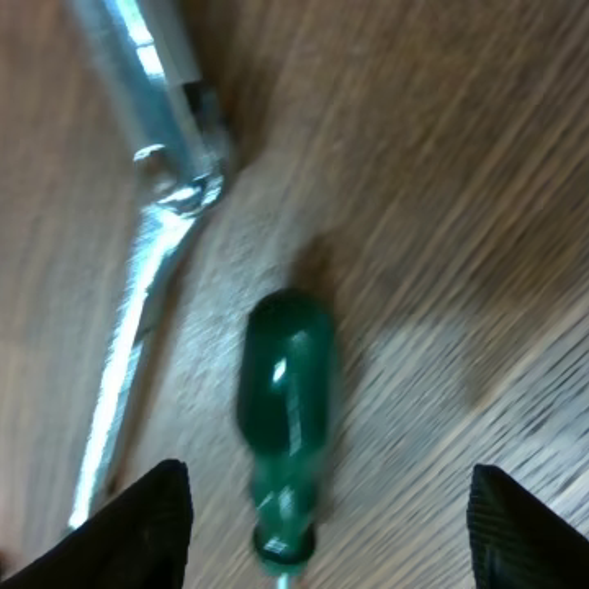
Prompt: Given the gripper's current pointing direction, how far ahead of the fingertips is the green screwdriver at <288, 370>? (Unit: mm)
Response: The green screwdriver at <288, 370>: 7 millimeters.

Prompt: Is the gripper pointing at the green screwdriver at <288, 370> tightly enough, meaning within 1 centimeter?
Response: no

